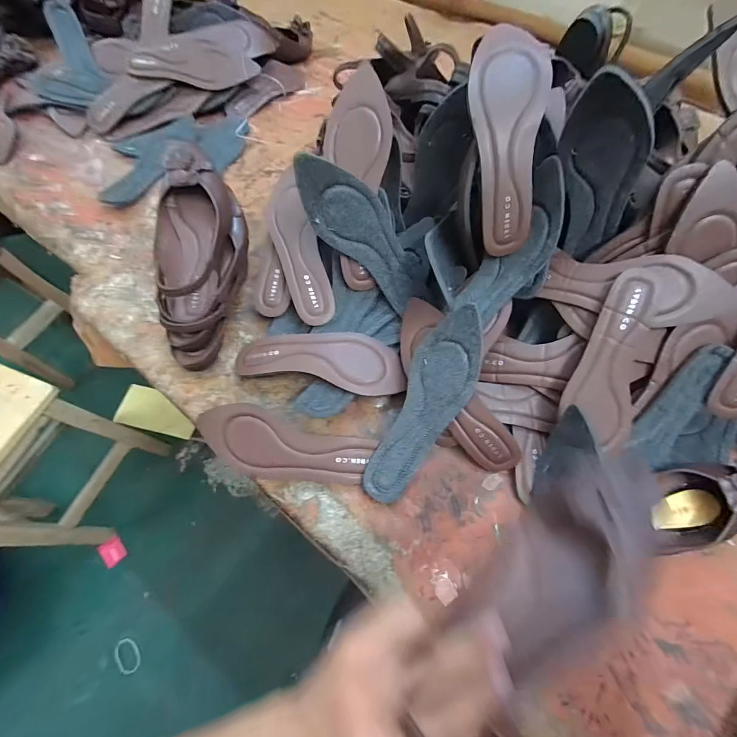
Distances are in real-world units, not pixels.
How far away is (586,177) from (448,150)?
0.536 feet

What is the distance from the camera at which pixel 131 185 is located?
2.129 feet

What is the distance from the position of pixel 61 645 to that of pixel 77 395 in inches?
31.26

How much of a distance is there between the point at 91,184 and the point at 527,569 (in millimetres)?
951

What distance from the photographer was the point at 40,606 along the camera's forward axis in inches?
38.59

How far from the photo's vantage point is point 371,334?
0.475 m

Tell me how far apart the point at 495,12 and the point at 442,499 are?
1.229m

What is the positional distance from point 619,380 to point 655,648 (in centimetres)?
28.8

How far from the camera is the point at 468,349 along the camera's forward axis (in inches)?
16.11

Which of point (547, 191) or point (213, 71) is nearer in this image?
point (547, 191)

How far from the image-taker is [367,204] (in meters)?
0.425

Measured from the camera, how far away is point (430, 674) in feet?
0.677

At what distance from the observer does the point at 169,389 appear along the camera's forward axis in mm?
477

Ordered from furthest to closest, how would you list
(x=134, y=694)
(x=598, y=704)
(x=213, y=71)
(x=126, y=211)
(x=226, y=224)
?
(x=134, y=694) → (x=213, y=71) → (x=126, y=211) → (x=226, y=224) → (x=598, y=704)

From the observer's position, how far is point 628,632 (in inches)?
14.62

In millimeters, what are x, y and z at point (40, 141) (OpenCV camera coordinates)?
(-693, -479, 723)

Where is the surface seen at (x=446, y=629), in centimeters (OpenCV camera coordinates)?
(5.2, 17.2, 22.6)

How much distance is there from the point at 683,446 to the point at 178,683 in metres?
1.222

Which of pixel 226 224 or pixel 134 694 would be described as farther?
pixel 134 694

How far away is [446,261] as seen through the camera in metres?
0.472

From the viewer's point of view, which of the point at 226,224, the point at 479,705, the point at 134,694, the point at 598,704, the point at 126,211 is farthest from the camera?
the point at 134,694

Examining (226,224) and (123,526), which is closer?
(226,224)

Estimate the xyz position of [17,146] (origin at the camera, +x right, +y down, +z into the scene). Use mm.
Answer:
(-740, -470, 723)
